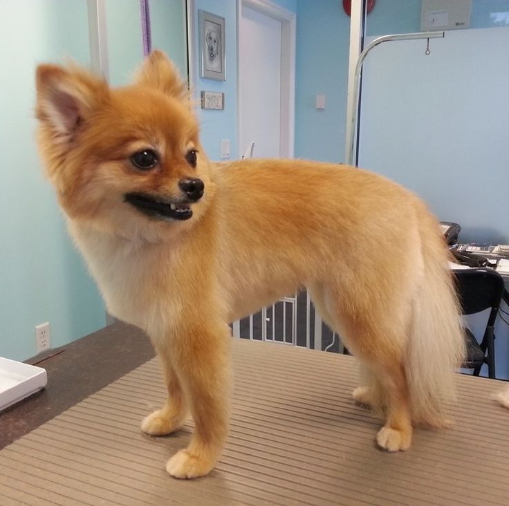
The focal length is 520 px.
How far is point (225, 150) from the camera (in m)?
3.59
